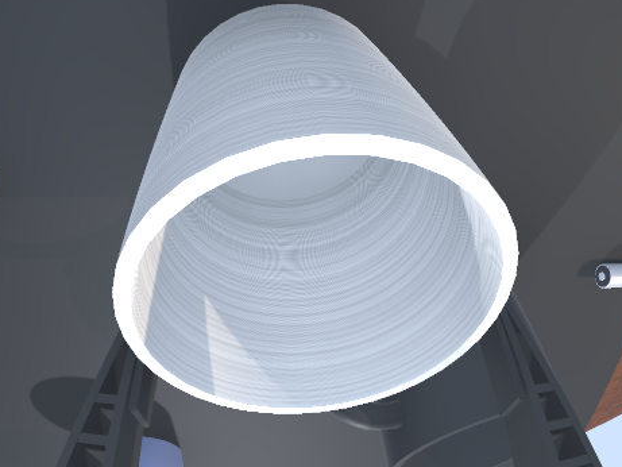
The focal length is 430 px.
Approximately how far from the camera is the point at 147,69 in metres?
0.124

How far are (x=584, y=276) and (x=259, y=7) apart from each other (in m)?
0.230

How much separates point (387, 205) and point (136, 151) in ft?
0.288

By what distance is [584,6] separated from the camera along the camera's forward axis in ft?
0.398

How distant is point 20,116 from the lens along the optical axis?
12.4 centimetres

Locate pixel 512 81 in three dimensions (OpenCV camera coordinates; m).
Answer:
(0.074, -0.056, 0.141)

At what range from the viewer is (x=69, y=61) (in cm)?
11.6

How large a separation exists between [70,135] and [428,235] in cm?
12.2

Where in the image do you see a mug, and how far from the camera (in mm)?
(306,235), 143 mm

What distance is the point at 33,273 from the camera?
171 millimetres

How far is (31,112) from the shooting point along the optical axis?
124 mm

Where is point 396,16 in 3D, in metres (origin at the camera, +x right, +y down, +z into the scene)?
(0.027, -0.068, 0.123)

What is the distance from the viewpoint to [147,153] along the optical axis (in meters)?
0.143

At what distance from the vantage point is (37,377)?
0.227 m
